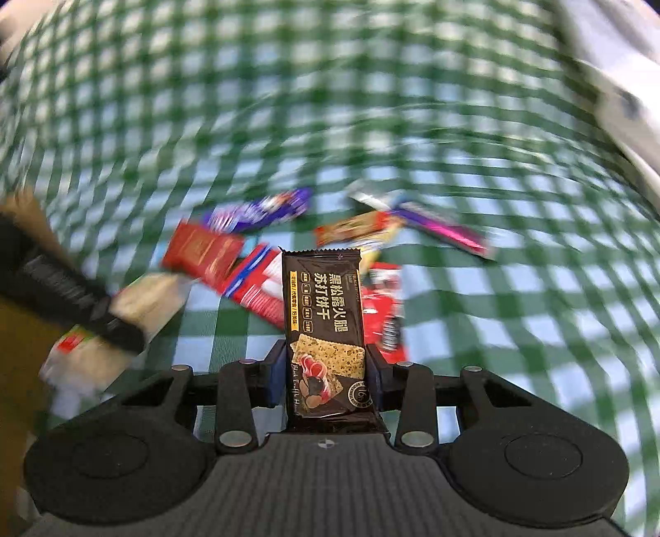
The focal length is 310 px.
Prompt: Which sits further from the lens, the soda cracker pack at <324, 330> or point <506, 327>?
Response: point <506, 327>

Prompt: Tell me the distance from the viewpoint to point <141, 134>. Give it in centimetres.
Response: around 41.6 centimetres

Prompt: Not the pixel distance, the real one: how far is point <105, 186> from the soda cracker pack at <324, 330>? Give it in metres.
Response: around 0.499 metres

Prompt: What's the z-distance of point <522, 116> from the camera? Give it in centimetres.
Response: around 40.4 centimetres

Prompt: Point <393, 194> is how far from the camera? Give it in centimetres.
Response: around 32.5 centimetres

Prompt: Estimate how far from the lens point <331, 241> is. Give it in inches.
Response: around 11.1 inches

